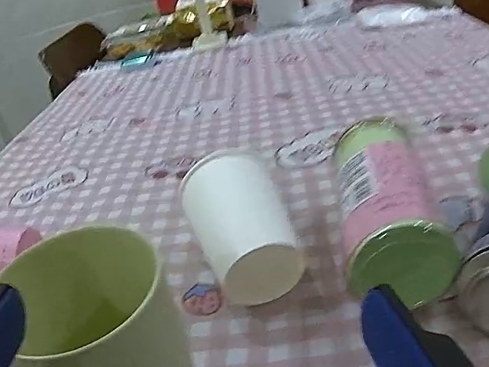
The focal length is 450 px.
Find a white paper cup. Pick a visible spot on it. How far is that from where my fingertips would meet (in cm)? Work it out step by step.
Where the fingertips would meet: pixel (194, 290), depth ≈ 12.9 cm
White paper cup: pixel (231, 202), depth ≈ 27.4 cm
Forward = object depth - fingertip depth = 27.4 - 12.9 = 14.5 cm
Right of the fingertips ≈ 2.4 cm
Down from the fingertips ≈ -1.5 cm
Total distance = sqrt(forward^2 + right^2 + down^2) = sqrt(14.5^2 + 2.4^2 + (-1.5)^2) = 14.8 cm
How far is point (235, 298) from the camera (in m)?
0.26
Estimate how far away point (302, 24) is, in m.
0.86
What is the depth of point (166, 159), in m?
0.48
